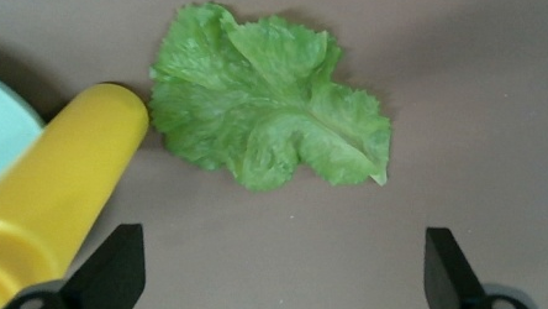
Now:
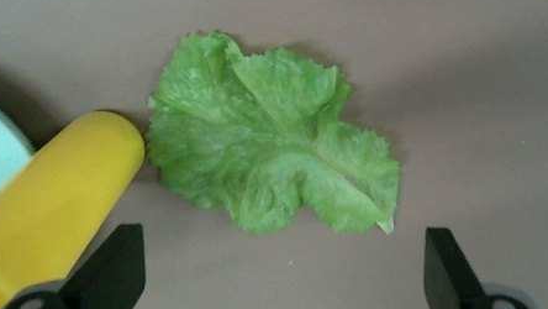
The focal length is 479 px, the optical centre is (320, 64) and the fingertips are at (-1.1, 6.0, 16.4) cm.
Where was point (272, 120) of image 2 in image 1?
[268, 84]
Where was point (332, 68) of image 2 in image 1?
[323, 32]
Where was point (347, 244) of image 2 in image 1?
[344, 196]
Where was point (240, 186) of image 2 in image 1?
[240, 147]
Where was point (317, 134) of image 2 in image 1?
[311, 95]
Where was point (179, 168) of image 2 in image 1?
[182, 134]
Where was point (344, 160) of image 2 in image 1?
[338, 118]
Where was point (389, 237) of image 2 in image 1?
[383, 189]
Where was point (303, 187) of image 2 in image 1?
[300, 145]
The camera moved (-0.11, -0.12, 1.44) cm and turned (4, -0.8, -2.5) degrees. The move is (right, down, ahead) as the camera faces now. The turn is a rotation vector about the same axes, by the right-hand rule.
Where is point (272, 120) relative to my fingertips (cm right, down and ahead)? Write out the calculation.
Same point in image 1: (268, 84)
Lens distortion: small
Without the rotation = (268, 84) rotated by (-4, 0.8, 2.5) degrees = (273, 115)
Disparity in y = 115 − 120 = -5 px, too small to triangulate
Depth by eye ≈ 27.7 cm
Right of the camera = (x − centre x) × depth / focal length = (272 − 320) × 27.7 / 479 = -2.8 cm
Down from the camera = (y − centre y) × depth / focal length = (120 − 64) × 27.7 / 479 = 3.2 cm
Offset = (right, down, depth) − fingertips = (-2.8, 3.2, 27.7) − (-1.1, 6.0, 16.4) = (-1.7, -2.8, 11.3) cm
Would the fingertips close on that exact spot? no
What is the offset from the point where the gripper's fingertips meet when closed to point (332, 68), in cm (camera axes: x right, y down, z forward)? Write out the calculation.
Same point in image 1: (323, 32)
Lens distortion: small
Without the rotation = (323, 32) rotated by (-4, 0.8, 2.5) degrees = (330, 66)
Disparity in x = 330 − 332 = -2 px, too small to triangulate
Depth by eye ≈ 26.9 cm
Right of the camera = (x − centre x) × depth / focal length = (332 − 320) × 26.9 / 479 = 0.7 cm
Down from the camera = (y − centre y) × depth / focal length = (68 − 64) × 26.9 / 479 = 0.2 cm
Offset = (right, down, depth) − fingertips = (0.7, 0.2, 26.9) − (-1.1, 6.0, 16.4) = (1.8, -5.8, 10.5) cm
Would the fingertips close on that exact spot? no
